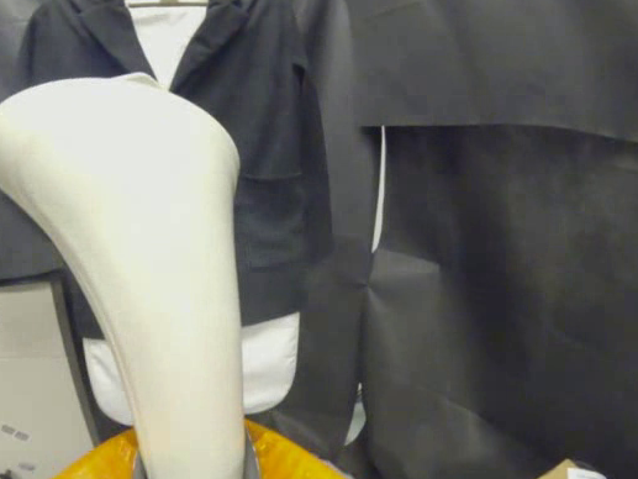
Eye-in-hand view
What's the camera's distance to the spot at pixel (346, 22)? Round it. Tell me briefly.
The depth at the spot at pixel (346, 22) is 31 inches.
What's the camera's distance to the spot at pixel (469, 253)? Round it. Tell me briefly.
The depth at the spot at pixel (469, 253) is 30 inches.
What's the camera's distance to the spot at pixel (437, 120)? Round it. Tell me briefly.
The depth at the spot at pixel (437, 120) is 28 inches.
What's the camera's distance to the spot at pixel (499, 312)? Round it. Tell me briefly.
The depth at the spot at pixel (499, 312) is 28 inches.
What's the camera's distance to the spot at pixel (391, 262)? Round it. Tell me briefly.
The depth at the spot at pixel (391, 262) is 36 inches.
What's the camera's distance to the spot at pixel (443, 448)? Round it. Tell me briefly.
The depth at the spot at pixel (443, 448) is 31 inches.
